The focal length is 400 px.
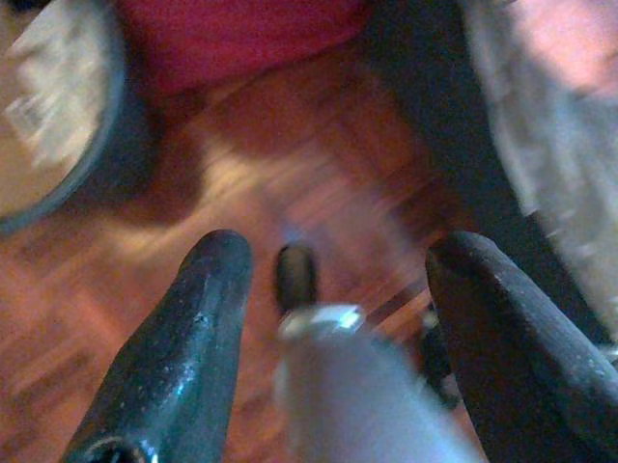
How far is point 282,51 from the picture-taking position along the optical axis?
573 millimetres

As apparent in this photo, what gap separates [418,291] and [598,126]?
0.387 m

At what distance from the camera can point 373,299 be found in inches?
26.01

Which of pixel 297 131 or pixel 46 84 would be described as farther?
pixel 297 131

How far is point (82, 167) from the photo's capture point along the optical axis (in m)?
0.347

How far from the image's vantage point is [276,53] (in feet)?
1.880

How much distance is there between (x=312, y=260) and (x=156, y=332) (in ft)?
1.890

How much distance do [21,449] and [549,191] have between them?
834 mm

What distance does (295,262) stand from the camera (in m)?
0.622

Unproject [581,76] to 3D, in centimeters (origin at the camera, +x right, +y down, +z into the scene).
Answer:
(20.1, -11.2, 28.3)

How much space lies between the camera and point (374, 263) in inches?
26.07

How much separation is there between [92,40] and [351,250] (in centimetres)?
45.4

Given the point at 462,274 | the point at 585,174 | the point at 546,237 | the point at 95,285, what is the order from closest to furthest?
1. the point at 462,274
2. the point at 585,174
3. the point at 546,237
4. the point at 95,285

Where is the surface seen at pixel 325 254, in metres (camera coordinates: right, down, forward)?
(0.028, 0.041, 0.654)

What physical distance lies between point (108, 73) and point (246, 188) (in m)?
0.298

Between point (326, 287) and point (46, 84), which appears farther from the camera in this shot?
point (326, 287)

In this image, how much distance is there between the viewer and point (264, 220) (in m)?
0.645

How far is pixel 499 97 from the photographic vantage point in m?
0.415

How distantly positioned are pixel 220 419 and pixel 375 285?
60.9cm

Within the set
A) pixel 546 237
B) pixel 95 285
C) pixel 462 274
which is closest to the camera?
pixel 462 274

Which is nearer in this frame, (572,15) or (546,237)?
(572,15)

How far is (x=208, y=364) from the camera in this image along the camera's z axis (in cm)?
6.3

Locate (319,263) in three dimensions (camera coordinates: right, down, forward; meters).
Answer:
(0.017, 0.058, 0.654)
